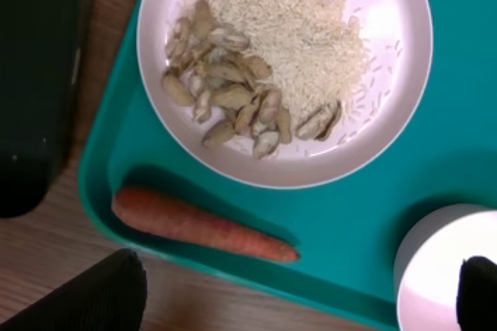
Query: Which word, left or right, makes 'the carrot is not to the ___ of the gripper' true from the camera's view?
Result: Right.
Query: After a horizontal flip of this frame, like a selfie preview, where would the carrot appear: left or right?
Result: Right.
